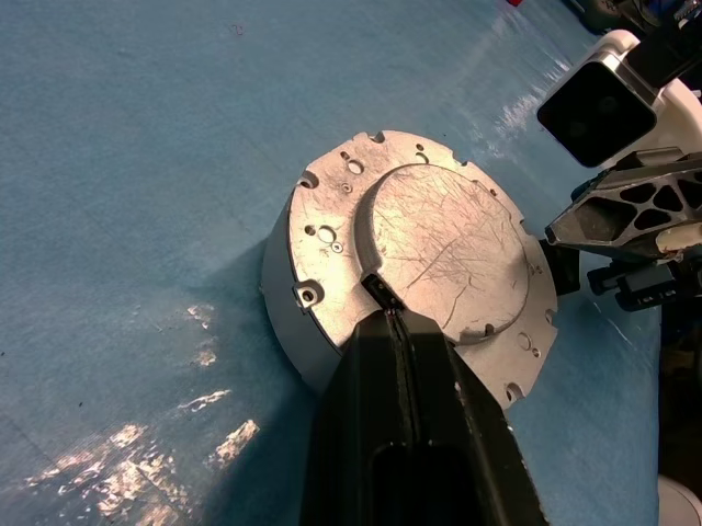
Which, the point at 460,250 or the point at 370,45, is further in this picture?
the point at 370,45

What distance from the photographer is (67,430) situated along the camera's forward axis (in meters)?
0.091

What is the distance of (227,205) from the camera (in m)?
0.144

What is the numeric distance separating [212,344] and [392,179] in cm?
6.8

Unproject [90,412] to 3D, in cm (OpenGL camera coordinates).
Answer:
(-5.8, -3.2, -9.5)

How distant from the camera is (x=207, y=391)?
109 mm

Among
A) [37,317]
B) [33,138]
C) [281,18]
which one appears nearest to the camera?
[37,317]

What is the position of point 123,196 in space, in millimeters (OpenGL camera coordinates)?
(-68, 21, -127)

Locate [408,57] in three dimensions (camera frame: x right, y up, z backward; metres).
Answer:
(0.038, 0.142, -0.287)

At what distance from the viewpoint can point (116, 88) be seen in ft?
0.478

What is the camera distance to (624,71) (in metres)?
0.150

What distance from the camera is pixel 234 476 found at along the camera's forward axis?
3.98 inches

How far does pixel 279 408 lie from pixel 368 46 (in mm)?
230

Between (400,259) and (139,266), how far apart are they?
0.072m

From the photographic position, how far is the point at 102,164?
0.129 m

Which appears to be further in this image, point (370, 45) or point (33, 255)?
point (370, 45)

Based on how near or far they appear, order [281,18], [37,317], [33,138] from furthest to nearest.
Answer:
[281,18] > [33,138] > [37,317]

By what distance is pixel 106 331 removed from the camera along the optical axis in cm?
10.5

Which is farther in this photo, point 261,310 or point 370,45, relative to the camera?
point 370,45

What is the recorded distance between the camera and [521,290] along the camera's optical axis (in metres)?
0.130

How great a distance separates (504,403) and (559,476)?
0.073 m

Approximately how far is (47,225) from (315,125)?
11.6 cm

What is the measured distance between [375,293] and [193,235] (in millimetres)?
62
